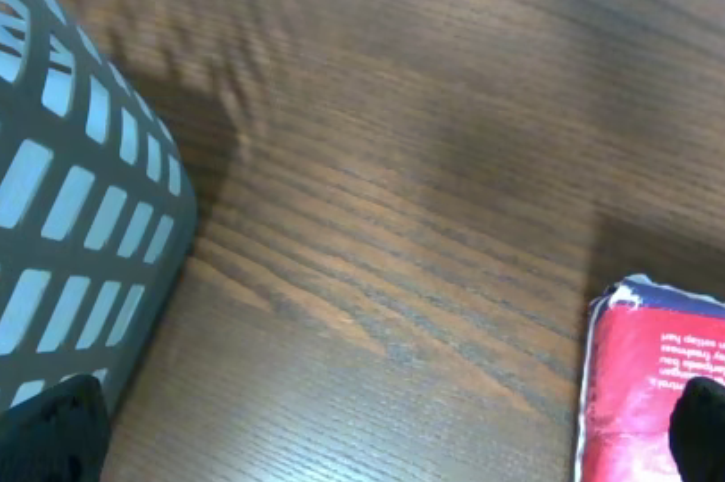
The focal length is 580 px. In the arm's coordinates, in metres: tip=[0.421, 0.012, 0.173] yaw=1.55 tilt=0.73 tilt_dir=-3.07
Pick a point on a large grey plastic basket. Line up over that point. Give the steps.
Large grey plastic basket: at (4, 211)
Where the gripper would land: (417, 381)
Error right in the image ~ -0.105 m
Error up in the image ~ 0.045 m
Image right, in the arm's axes = (cos(yaw), sin(yaw)) = (cos(1.55), sin(1.55)) = (0.021, 1.000)
Image up, in the arm's axes = (-sin(yaw), cos(yaw)) = (-1.000, 0.021)
Move = error right * image right + error up * image up = -0.105 * (0.021, 1.000) + 0.045 * (-1.000, 0.021) = (-0.047, -0.104) m
New position = tip + move = (0.421, 0.012) + (-0.047, -0.104) = (0.374, -0.092) m
Length of the move = sqrt((-0.047)**2 + (-0.104)**2) = 0.114 m
Lined up before moving (within 0.02 m)? 0.114 >= 0.02, so no
